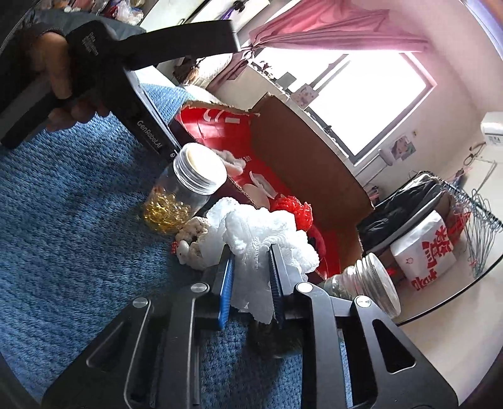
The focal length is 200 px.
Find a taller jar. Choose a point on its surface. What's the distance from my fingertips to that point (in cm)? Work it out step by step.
Where the fingertips would meet: at (250, 255), depth ≈ 12.9 cm
Taller jar: at (185, 185), depth ≈ 13.4 cm
Forward = object depth - fingertip depth = 13.4 - 12.9 = 0.5 cm
Right of the fingertips ≈ -4.6 cm
Down from the fingertips ≈ -4.8 cm
Total distance = √(forward² + right² + down²) = √(0.5² + (-4.6)² + (-4.8)²) = 6.7 cm
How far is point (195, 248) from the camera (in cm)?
15.2
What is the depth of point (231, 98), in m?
1.82
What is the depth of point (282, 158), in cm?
45.5
